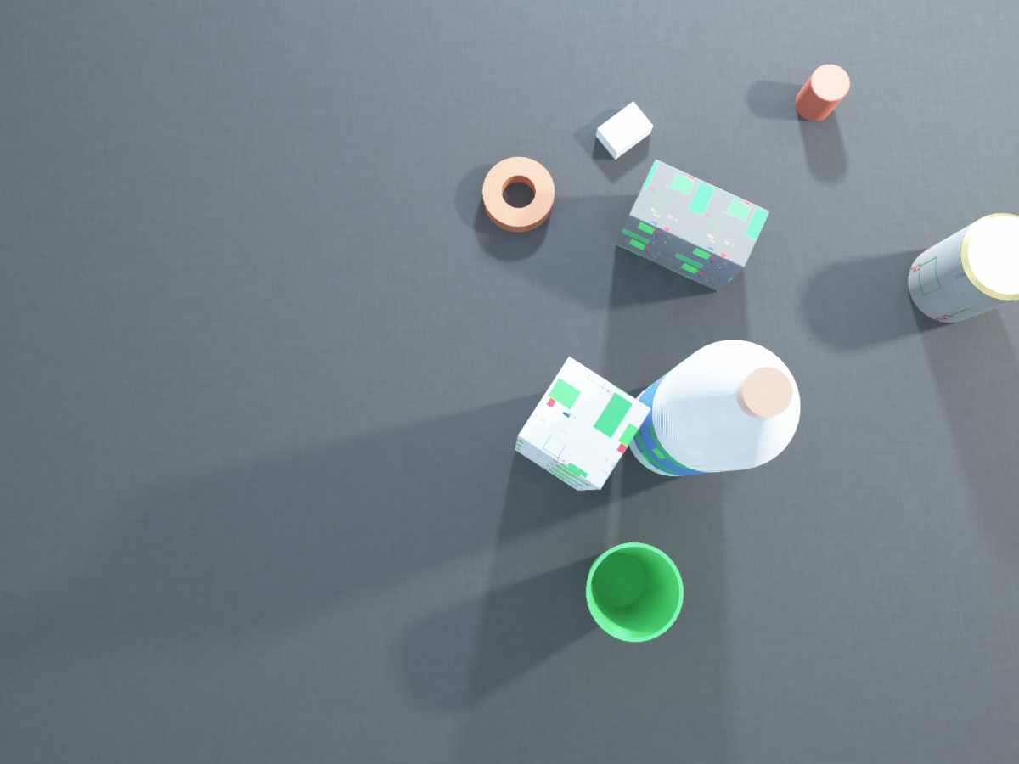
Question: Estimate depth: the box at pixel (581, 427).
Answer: 64.9 centimeters.

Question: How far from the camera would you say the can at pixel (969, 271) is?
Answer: 76.5 centimeters.

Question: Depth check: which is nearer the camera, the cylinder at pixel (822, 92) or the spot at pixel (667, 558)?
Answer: The spot at pixel (667, 558).

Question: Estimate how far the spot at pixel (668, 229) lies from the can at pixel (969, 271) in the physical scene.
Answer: 24.9 centimeters.

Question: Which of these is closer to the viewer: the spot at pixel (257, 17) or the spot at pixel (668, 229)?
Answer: The spot at pixel (668, 229).

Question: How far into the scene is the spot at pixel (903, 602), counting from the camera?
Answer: 83.9 centimeters.

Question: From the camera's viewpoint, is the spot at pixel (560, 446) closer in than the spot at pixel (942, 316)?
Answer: Yes.

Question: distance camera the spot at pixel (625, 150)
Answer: 88.4 centimeters.

